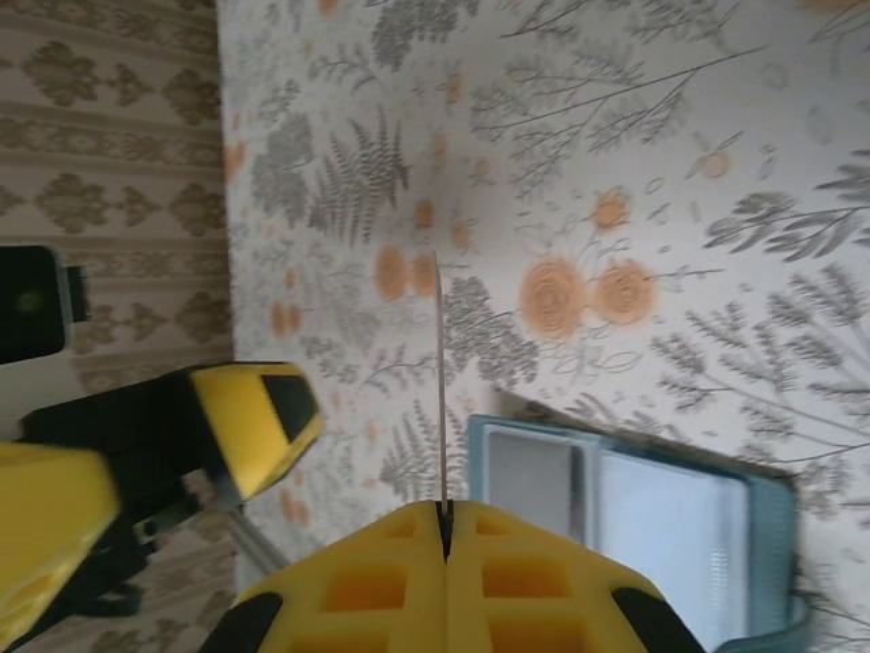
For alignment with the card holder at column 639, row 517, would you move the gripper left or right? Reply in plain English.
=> Relative to the gripper, the card holder at column 639, row 517 is on the right.
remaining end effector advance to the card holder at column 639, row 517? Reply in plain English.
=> Along the tool axis, the card holder at column 639, row 517 sits beyond the tool tip by 0.103 metres.
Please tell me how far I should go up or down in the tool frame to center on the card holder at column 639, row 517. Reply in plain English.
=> The up/down offset of the card holder at column 639, row 517 from the tool axis, in the gripper's own frame, is 0.102 metres down.
